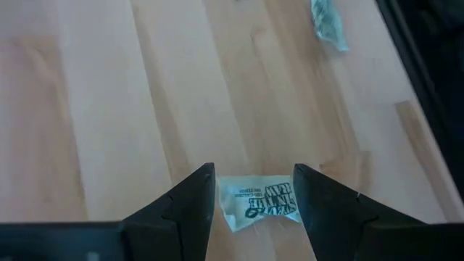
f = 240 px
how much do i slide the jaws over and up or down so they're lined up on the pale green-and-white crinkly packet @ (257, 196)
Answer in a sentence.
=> The gripper is lined up with the pale green-and-white crinkly packet @ (257, 196) once it moves 0.3 cm to the right and 2.3 cm down.
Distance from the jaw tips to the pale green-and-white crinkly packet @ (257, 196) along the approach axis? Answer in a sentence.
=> To be level with the pale green-and-white crinkly packet @ (257, 196), the gripper must still advance 1.4 cm.
